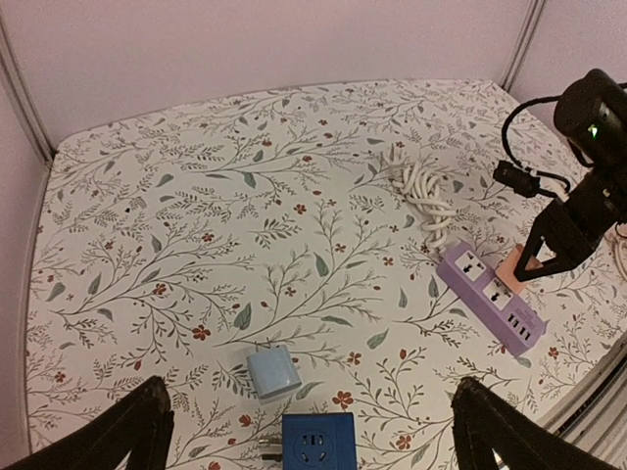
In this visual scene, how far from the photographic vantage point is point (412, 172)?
0.45m

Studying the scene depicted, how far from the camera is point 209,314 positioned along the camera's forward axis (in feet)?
1.14

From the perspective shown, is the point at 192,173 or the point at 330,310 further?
the point at 192,173

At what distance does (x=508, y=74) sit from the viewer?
806 millimetres

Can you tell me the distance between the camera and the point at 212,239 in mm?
408

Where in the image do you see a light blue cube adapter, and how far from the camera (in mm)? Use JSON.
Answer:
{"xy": [271, 371], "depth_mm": 291}

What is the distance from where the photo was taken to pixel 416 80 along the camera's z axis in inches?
28.94

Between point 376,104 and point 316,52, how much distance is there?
16.1 centimetres

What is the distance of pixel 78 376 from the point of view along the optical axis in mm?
282

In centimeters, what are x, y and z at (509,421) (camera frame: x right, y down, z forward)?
(5.0, 4.8, 6.4)

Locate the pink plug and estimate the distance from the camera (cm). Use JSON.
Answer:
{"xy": [509, 265], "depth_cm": 33.7}

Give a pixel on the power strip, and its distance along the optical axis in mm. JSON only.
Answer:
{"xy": [490, 294], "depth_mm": 352}

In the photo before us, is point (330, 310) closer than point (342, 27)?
Yes

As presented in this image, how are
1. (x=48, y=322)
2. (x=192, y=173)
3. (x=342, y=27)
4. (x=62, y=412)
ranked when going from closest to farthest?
1. (x=62, y=412)
2. (x=48, y=322)
3. (x=192, y=173)
4. (x=342, y=27)

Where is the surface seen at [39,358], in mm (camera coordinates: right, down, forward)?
(-318, 152, 283)

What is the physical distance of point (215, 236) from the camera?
0.41 m

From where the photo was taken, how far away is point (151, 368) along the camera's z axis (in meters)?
0.30

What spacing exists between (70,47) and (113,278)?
407mm

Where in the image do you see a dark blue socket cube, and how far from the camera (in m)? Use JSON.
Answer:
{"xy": [318, 443], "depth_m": 0.225}

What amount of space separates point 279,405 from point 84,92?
0.60 meters

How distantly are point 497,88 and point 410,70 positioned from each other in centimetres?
29.9
